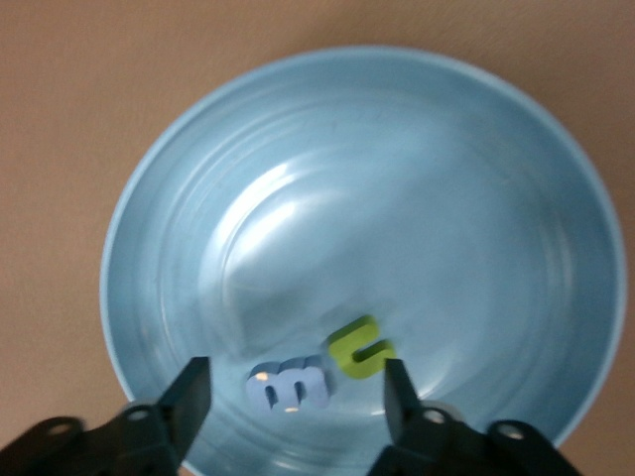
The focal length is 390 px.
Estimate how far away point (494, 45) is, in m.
0.145
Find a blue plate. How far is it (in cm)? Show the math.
Location: (344, 183)
Endpoints: (101, 302), (615, 218)
Size in the image = √((615 − 101)² + (302 − 218)²) = 521 px
Actual size ≈ 19.0 cm
Distance from the camera = focal length × actual size / size in the image = 390 × 19.0 / 521 = 14.2 cm
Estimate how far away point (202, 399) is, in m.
0.146
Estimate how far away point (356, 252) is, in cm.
16.3
